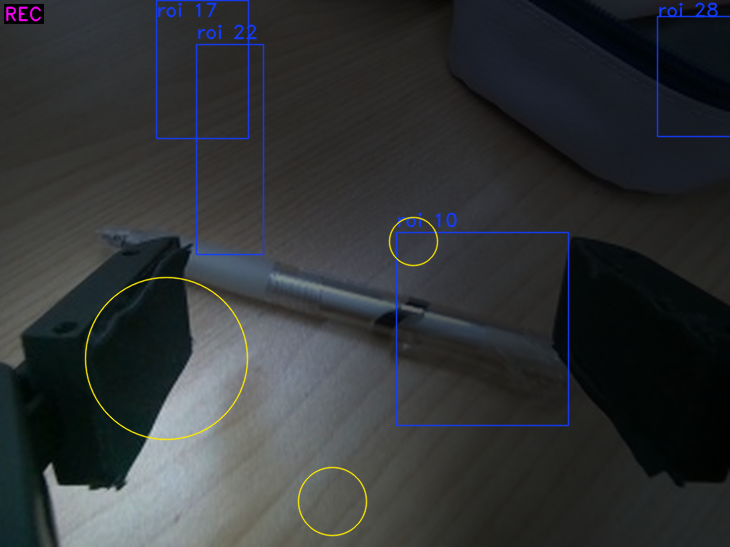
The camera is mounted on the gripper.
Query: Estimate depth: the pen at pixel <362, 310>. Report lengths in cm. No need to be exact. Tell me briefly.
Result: It's about 13 cm away.
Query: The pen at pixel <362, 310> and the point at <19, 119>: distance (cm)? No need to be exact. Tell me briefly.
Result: 14 cm or so.
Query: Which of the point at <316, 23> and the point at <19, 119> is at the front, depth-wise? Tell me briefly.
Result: The point at <19, 119>, by the look of it.
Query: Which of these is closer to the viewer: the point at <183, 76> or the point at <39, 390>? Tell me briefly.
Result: The nearer one is the point at <39, 390>.
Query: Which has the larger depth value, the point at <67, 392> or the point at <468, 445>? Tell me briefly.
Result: The point at <468, 445>, it's more distant.
